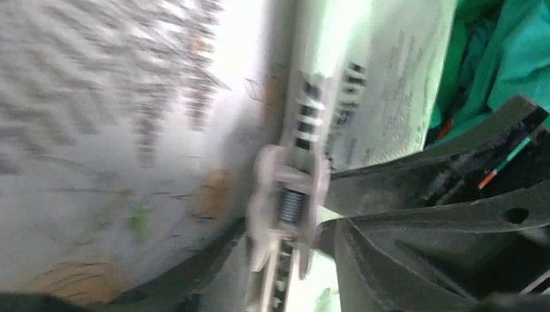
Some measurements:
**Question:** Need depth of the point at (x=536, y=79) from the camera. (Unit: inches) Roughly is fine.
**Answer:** approximately 17 in

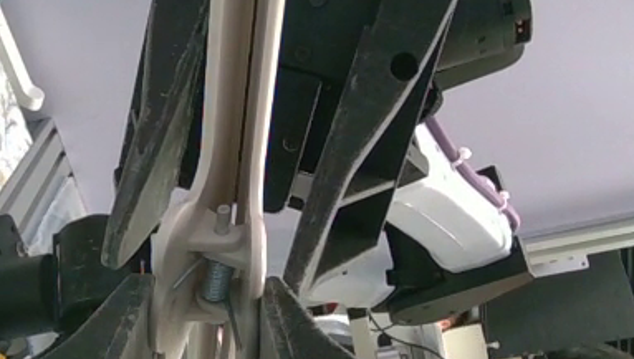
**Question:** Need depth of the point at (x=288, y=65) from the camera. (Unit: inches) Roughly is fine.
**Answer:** approximately 9 in

